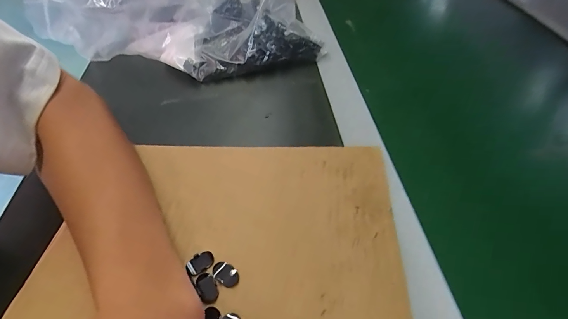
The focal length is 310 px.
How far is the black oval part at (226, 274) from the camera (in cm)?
22.1
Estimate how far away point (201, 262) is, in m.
0.223
